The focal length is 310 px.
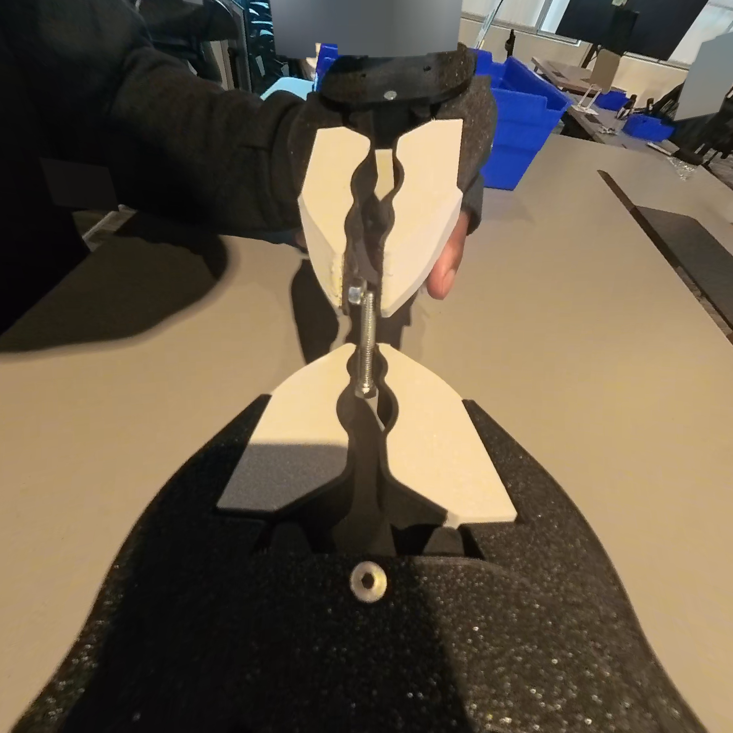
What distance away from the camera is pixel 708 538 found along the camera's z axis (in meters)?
0.18

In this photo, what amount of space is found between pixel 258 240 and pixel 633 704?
327mm

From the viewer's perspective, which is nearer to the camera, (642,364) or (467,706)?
(467,706)

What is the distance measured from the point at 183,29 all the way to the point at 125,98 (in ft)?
0.82

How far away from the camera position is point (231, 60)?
1.44m

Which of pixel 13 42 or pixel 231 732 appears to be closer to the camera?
pixel 231 732

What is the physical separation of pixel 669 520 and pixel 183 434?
29.2 centimetres

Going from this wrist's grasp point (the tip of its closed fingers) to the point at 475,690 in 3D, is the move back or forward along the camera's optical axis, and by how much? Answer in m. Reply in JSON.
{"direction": "back", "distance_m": 0.104}

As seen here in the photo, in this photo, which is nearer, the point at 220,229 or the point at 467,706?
the point at 467,706

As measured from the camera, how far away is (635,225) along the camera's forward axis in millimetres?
419

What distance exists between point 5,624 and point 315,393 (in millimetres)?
162

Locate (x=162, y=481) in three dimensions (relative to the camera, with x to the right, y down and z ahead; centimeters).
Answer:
(-10.6, 6.0, 16.0)

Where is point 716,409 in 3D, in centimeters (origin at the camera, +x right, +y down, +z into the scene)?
(27.7, 3.4, 24.4)

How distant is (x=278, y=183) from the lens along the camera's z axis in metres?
0.26

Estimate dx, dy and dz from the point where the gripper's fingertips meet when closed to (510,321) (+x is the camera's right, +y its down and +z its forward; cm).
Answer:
(12.7, -2.9, 12.8)

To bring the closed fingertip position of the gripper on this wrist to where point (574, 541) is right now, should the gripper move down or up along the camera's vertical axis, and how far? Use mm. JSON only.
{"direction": "down", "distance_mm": 44}

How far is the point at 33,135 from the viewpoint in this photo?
20.5cm

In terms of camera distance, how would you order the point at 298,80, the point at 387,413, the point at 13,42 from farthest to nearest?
the point at 298,80, the point at 13,42, the point at 387,413

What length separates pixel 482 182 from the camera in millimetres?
149

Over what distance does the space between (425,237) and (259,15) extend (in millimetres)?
3987

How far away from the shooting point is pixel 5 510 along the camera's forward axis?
143 millimetres

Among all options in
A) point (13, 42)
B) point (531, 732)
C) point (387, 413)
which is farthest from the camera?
point (13, 42)

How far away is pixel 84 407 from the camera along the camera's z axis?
176 millimetres

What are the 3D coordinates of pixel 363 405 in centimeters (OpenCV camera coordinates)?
(-0.2, 2.6, 20.2)

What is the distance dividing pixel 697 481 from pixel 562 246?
0.876ft

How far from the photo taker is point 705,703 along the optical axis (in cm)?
13.8

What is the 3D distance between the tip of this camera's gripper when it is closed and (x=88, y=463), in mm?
157
